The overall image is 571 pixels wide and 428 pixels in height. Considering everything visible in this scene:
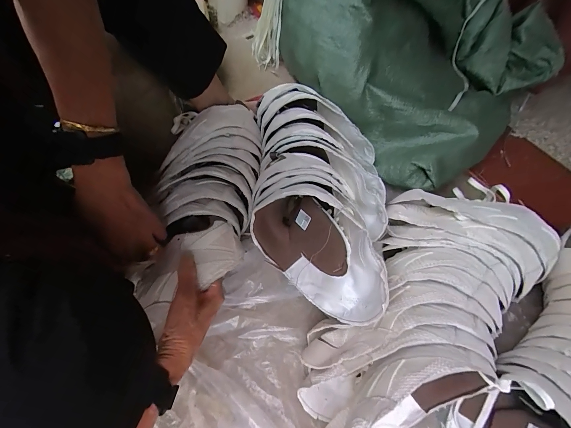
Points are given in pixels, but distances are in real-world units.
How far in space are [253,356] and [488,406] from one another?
0.335m

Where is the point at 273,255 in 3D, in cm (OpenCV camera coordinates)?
(-2.0, 7.1, 49.7)

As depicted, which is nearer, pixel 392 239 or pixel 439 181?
pixel 392 239

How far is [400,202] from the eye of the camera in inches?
19.12

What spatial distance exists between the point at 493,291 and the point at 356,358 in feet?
0.653

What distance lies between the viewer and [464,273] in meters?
0.376

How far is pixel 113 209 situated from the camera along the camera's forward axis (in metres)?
0.341

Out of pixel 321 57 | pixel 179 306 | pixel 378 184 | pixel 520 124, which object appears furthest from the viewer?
pixel 520 124

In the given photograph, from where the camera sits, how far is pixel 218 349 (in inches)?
17.93

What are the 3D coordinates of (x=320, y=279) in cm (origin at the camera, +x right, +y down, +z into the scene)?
(5.3, 10.0, 44.1)

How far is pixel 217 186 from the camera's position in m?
0.463

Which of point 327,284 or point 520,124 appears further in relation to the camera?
point 520,124

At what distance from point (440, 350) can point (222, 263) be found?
0.942ft

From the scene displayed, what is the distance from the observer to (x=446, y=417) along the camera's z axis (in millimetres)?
400

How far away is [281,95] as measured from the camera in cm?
57.4

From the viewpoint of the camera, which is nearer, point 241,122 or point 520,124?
point 241,122

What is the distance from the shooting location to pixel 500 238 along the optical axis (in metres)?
0.400

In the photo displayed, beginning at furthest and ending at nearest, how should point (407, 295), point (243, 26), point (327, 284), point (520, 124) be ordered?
point (243, 26) > point (520, 124) > point (327, 284) > point (407, 295)

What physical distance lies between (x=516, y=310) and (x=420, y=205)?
22.9cm

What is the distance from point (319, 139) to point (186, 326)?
0.357m

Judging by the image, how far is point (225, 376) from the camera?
0.431m

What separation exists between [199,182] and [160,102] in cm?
16.9

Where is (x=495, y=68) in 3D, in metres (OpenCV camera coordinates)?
(0.499, -0.347, 0.688)
